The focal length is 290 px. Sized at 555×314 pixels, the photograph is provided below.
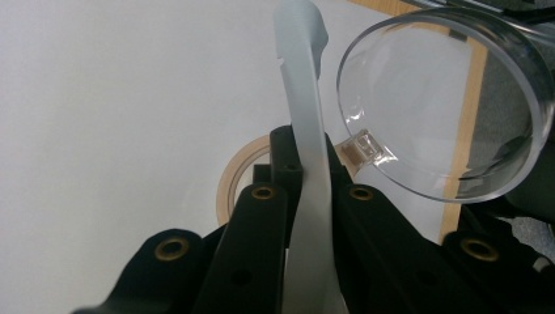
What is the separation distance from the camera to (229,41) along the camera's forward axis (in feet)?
0.89

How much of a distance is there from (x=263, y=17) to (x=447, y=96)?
0.20 meters

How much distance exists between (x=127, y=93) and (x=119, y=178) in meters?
0.08

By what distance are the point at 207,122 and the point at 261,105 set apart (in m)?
0.05

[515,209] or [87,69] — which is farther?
[515,209]

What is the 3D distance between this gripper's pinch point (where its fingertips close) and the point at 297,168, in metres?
0.02

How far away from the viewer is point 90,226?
0.23 metres

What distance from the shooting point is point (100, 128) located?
0.805 feet

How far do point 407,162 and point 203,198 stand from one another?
16.7cm

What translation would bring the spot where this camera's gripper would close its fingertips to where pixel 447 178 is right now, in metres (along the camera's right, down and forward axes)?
(0.071, 0.014, 0.019)

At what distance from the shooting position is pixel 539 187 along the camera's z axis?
30.4 centimetres

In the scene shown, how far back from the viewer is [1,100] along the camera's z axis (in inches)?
9.52

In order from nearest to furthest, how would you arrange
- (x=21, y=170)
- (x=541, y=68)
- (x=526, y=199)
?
(x=541, y=68) < (x=21, y=170) < (x=526, y=199)

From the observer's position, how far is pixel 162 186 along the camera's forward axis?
242 millimetres

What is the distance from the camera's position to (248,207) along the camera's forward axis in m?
0.07

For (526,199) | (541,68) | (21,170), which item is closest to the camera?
(541,68)

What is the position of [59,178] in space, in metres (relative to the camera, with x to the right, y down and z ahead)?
(-0.182, 0.018, 0.235)

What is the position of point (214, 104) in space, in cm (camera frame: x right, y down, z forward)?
(-5.8, -4.9, 25.9)

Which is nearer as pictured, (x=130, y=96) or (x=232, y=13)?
(x=130, y=96)

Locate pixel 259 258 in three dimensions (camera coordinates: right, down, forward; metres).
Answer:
(-0.004, 0.020, 0.057)

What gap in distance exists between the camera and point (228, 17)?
275mm

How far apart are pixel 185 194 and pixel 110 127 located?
8.8 cm

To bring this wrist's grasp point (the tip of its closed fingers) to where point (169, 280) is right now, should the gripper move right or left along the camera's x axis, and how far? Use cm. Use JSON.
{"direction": "left", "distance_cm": 2.5}

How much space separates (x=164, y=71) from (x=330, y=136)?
0.17m

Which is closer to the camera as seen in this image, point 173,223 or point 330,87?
point 173,223

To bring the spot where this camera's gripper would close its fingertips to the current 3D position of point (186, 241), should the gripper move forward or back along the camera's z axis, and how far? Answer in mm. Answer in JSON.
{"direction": "back", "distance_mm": 43}

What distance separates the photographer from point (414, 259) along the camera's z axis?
0.184 feet
